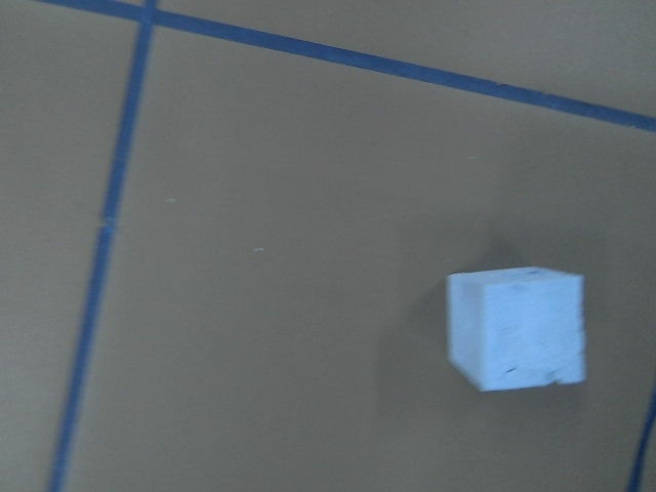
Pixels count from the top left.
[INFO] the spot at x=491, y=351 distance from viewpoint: 26.5 centimeters
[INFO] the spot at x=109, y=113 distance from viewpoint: 30.9 centimeters
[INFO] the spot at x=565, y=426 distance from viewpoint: 34.2 centimeters
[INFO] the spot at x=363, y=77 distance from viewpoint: 31.9 centimeters
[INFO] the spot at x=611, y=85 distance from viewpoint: 33.0 centimeters
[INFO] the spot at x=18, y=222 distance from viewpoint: 30.9 centimeters
